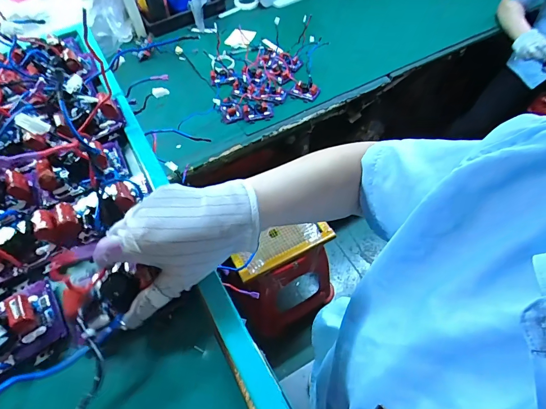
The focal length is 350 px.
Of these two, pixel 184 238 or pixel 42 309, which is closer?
pixel 184 238

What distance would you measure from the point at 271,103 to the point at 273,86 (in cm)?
7.7

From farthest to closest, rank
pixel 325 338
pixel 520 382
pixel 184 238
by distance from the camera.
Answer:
pixel 325 338 > pixel 184 238 > pixel 520 382

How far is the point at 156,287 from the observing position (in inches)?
11.43

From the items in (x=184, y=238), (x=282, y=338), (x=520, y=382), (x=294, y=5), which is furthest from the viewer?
(x=294, y=5)

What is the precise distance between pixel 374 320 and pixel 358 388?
5.7cm

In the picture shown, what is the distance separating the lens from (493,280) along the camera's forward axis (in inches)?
9.19

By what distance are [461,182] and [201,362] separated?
250 millimetres

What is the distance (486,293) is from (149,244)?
0.246m

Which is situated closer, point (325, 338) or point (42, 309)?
point (42, 309)

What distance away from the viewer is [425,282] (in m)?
0.277

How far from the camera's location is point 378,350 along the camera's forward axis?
28.3 centimetres

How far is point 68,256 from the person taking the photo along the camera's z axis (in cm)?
34.7

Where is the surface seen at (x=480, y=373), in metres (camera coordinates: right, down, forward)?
(0.129, 0.105, 0.215)

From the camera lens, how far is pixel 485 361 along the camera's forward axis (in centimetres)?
21.4

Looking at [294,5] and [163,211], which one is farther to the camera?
[294,5]

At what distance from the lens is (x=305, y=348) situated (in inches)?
56.34

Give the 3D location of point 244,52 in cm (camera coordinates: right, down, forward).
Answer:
(-11.4, -60.8, 138.2)

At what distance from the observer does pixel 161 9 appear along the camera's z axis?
5.100ft

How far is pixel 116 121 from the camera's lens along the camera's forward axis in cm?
44.8

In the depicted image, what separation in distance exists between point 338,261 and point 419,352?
4.684 ft

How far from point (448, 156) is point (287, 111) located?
36.70 inches

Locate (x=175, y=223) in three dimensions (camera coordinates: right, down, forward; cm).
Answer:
(-7.9, 1.6, 28.3)
